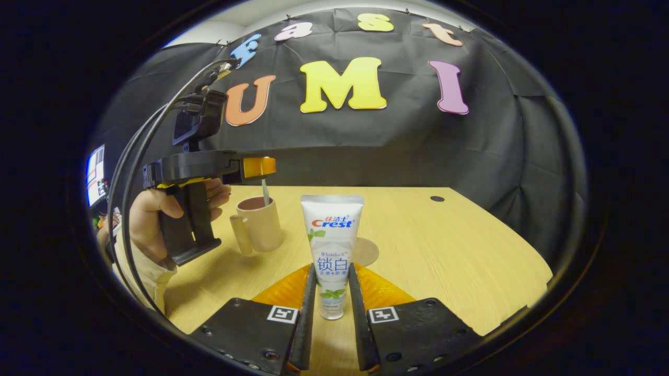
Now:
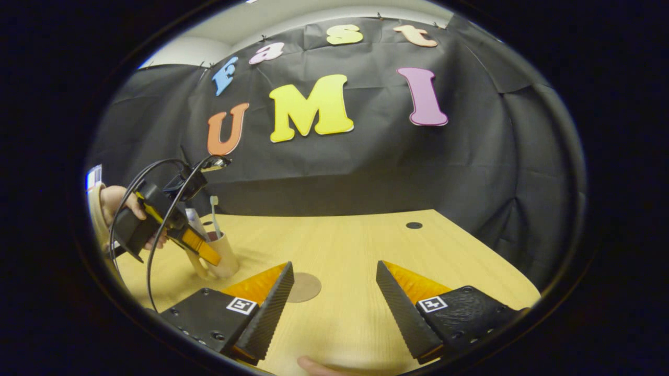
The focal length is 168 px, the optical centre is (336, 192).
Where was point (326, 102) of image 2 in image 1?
[360, 80]
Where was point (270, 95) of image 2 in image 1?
[301, 68]
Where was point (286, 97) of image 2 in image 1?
[319, 72]
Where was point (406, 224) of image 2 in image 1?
[430, 197]
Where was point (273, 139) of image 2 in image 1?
[303, 109]
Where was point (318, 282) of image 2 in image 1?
[374, 245]
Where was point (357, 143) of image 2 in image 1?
[389, 120]
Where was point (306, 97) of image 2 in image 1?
[340, 74]
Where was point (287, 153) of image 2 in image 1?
[319, 124]
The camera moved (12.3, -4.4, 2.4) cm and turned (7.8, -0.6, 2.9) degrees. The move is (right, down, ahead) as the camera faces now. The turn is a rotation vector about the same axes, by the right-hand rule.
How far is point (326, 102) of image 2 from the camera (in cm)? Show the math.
In image 1: (360, 80)
Lens distortion: too large to triangulate
Depth by eye ≈ 58.9 cm
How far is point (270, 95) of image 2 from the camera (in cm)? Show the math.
In image 1: (301, 68)
Lens distortion: too large to triangulate
Depth by eye ≈ 63.1 cm
